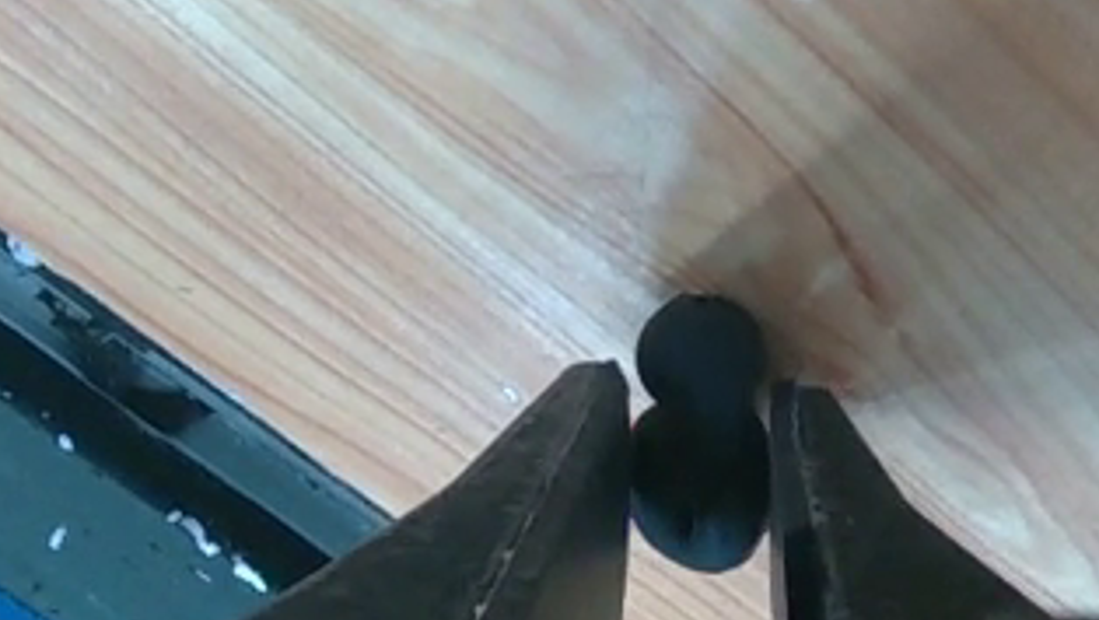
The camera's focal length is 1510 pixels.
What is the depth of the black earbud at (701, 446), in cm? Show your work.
Physical size ~ 2.9 cm
Edge pixels: (701, 295), (701, 569)
Size in pixels = 569 - 295 = 274 px
Depth = focal length * physical size / size in pixels = 1510 * 2.9 / 274 = 16.0 cm
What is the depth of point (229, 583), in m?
0.228
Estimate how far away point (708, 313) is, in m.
0.148
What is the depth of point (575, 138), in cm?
14.1
